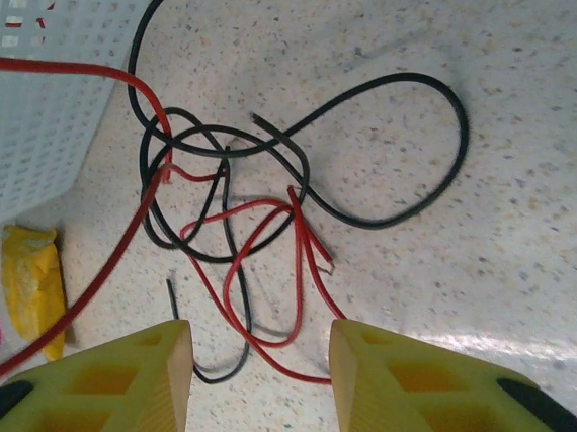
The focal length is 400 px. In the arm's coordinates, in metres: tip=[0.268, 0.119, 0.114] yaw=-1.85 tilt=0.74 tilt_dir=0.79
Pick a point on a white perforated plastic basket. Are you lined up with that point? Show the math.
White perforated plastic basket: pixel (11, 136)
Spot straight below the gripper: (406, 247)
Gap right in the image: about -0.205 m
Gap up in the image: about 0.051 m
Image right, in the arm's axes = (cos(yaw), sin(yaw)) = (cos(-1.85), sin(-1.85)) = (-0.276, -0.961)
Image up, in the arm's axes = (-sin(yaw), cos(yaw)) = (0.961, -0.276)
Move = gap right * image right + gap up * image up = -0.205 * (-0.276, -0.961) + 0.051 * (0.961, -0.276) = (0.106, 0.183) m
Target = tip + move = (0.268, 0.119) + (0.106, 0.183) = (0.374, 0.302) m
Distance to move = sqrt(0.106^2 + 0.183^2) = 0.211 m
Lined up (within 0.02 m)? 0.211 >= 0.02, so no
